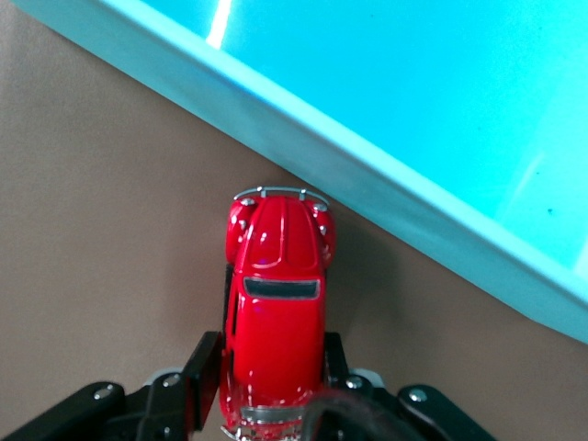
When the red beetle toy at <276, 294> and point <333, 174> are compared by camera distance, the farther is the red beetle toy at <276, 294>.
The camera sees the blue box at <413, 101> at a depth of 6.7 inches.
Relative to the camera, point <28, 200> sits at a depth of 6.0 inches.
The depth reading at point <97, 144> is 6.1 inches.
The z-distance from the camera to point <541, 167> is 7.0 inches.
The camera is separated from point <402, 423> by 4.0 inches.
